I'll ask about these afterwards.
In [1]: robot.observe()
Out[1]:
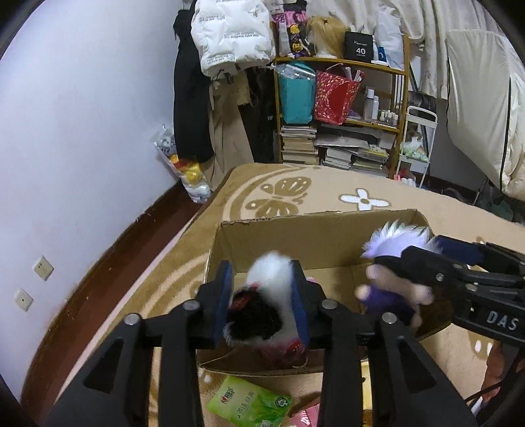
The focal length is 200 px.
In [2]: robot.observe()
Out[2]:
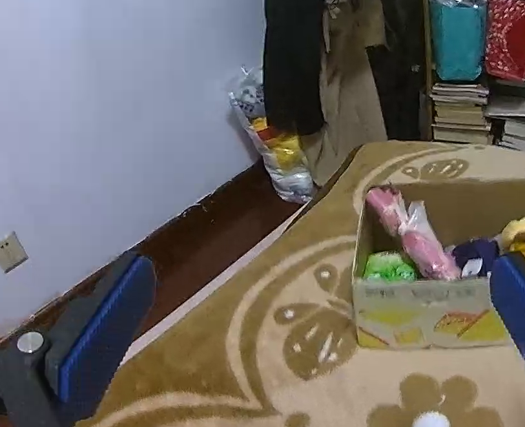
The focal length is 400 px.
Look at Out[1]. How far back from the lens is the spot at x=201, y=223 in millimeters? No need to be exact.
413 mm or so.
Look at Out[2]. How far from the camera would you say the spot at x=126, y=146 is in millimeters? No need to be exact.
The spot at x=126, y=146 sits about 1143 mm away.
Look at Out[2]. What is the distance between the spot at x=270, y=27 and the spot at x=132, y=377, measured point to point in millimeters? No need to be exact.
Just about 1120 mm.
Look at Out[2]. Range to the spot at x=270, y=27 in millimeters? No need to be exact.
It's roughly 1193 mm from the lens.
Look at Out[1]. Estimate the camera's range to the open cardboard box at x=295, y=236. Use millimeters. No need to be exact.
It's about 227 mm away.
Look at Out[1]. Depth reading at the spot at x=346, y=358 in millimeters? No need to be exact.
I'd estimate 46 mm.
